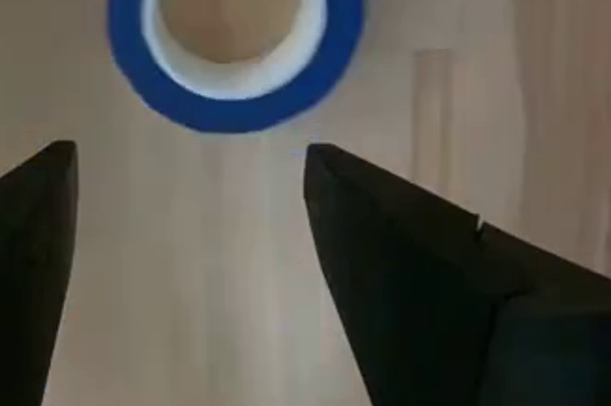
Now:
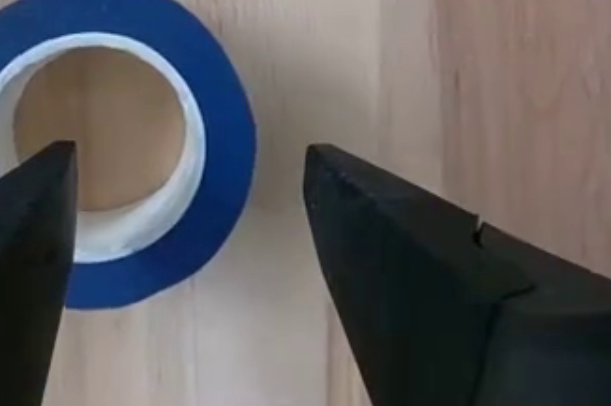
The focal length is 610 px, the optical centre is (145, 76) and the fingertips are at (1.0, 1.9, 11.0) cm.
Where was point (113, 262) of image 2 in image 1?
[250, 100]
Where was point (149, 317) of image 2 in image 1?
[272, 137]
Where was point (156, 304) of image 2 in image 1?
[278, 127]
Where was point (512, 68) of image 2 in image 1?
out of view
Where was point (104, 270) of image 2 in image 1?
[242, 105]
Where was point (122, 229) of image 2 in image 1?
[256, 76]
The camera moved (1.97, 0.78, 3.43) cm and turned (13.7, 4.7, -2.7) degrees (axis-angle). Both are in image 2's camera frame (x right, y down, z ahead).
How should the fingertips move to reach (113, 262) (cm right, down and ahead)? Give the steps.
Same point in image 1: (250, 100)
Lens distortion: small
With the camera's turn undone = (250, 100) rotated by (-13.7, -4.7, 2.7) degrees = (197, 253)
Shift in x = 197 - 113 = 84 px
Pixels from centre = 197 - 145 = 52 px
Depth = (focal length · move right - pixels from centre · move ahead) / shift = (610 · 1.97 - 52 · 3.43) / 84 = (1201.7 - 178.36) / 84 = 1023.34 / 84 = 12.2 cm
Right of the camera = (x - centre x) · depth / focal length = (113 - 145) · 12.2 / 610 = -0.6 cm
Down from the camera = (y - centre y) · depth / focal length = (262 - 76) · 12.2 / 610 = 3.7 cm
From the fingertips = (right, down, depth) - fingertips = (-0.6, 3.7, 12.2) - (1.0, 1.9, 11.0) = (-1.6, 1.8, 1.2) cm
Would the fingertips close on that exact spot? no
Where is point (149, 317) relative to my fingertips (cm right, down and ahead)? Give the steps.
Same point in image 1: (272, 137)
Lens distortion: small
With the camera's turn undone = (272, 137) rotated by (-13.7, -4.7, 2.7) degrees = (219, 294)
Shift in x = 219 - 149 = 70 px
Pixels from centre = 219 - 145 = 74 px
Depth = (focal length · move right - pixels from centre · move ahead) / shift = (610 · 1.97 - 74 · 3.43) / 70 = (1201.7 - 253.82) / 70 = 947.88 / 70 = 13.5 cm
Right of the camera = (x - centre x) · depth / focal length = (149 - 145) · 13.5 / 610 = 0.1 cm
Down from the camera = (y - centre y) · depth / focal length = (317 - 76) · 13.5 / 610 = 5.3 cm
From the fingertips = (right, down, depth) - fingertips = (0.1, 5.3, 13.5) - (1.0, 1.9, 11.0) = (-0.9, 3.4, 2.5) cm
Would the fingertips close on that exact spot? no
